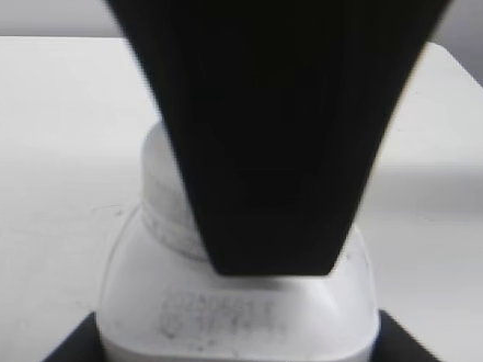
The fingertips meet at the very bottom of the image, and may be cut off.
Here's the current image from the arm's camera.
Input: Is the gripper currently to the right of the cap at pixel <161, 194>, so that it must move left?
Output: yes
